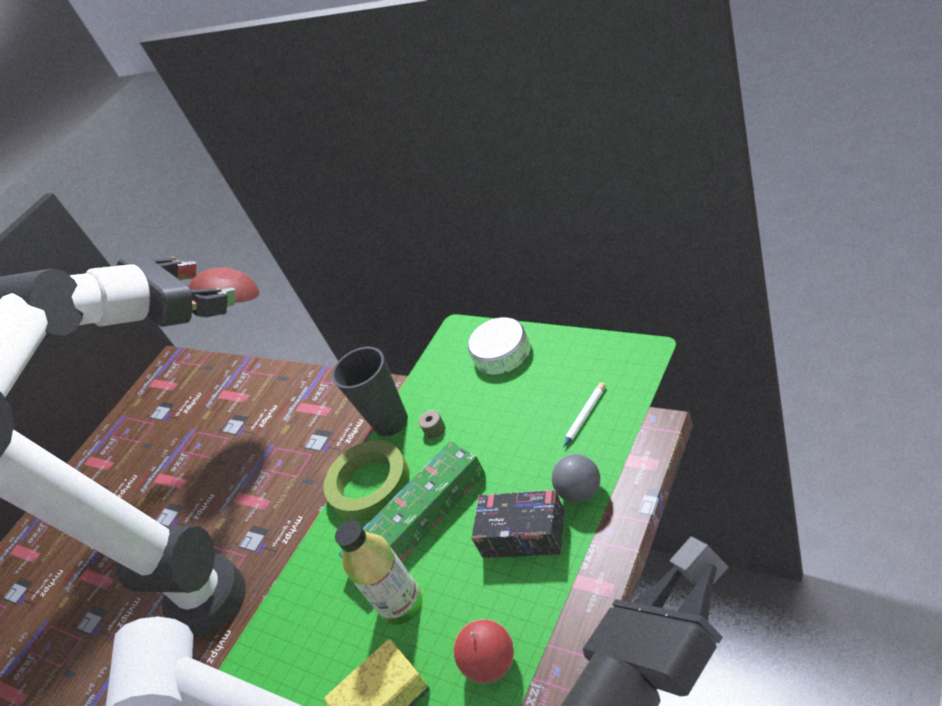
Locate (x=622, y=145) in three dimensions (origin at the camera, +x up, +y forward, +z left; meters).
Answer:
(0.287, 1.184, -0.209)

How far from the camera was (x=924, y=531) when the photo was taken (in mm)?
1818

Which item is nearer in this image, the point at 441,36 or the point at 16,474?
the point at 16,474

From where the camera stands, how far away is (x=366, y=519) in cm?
108.3

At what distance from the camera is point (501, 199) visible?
135.9cm

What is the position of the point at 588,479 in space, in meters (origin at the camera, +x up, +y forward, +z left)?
(-0.142, 0.961, -0.132)

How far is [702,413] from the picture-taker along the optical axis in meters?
1.545

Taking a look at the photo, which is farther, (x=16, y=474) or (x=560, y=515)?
(x=560, y=515)

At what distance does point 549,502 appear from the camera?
0.959 m

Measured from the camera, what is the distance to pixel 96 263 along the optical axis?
1389mm

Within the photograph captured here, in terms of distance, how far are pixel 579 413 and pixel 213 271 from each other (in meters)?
0.517

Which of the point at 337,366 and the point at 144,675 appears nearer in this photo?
the point at 144,675

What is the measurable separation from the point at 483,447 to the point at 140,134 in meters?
4.514

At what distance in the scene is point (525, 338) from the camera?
118.3 centimetres

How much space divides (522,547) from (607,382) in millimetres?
268

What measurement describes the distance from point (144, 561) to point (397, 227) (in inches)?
30.03

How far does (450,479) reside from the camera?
1037 millimetres
